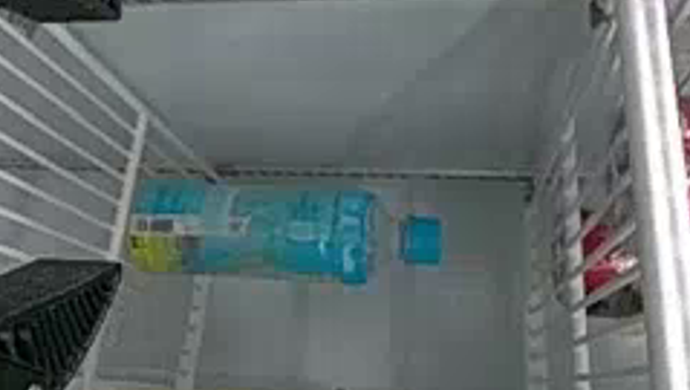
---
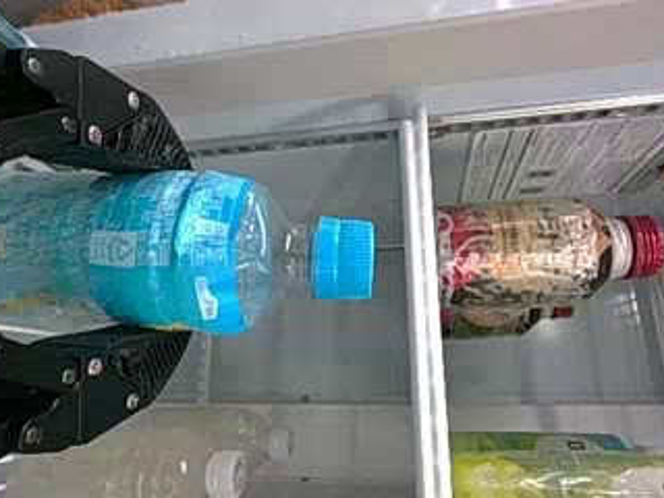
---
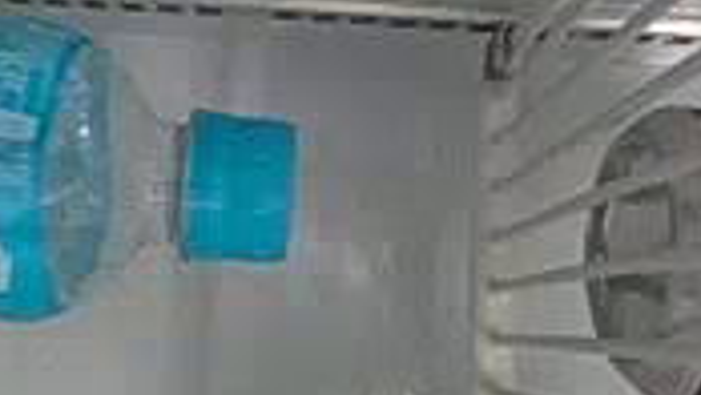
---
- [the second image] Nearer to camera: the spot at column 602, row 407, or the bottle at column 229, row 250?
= bottle at column 229, row 250
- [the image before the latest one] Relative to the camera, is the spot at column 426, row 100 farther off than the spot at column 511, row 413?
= no
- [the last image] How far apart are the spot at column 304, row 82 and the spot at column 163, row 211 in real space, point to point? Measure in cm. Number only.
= 17.4
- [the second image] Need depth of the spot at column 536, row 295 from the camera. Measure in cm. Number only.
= 25.2
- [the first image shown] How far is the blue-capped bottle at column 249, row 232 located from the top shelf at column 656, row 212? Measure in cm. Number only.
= 25.8
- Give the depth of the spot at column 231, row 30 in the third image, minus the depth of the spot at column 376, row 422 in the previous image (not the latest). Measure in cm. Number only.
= -20.7
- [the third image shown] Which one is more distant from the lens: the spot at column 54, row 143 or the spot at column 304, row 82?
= spot at column 304, row 82
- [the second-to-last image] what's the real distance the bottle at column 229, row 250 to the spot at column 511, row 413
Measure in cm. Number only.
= 47.2
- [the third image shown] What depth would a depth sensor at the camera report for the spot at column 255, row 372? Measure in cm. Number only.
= 33.6
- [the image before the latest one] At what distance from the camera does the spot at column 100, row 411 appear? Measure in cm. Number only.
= 13.2
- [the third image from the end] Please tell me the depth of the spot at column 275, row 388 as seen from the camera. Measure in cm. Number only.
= 55.8
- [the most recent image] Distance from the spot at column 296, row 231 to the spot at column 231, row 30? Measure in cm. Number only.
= 8.2
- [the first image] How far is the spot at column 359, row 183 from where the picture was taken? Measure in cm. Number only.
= 57.3
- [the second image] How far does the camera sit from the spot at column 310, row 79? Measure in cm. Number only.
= 25.6
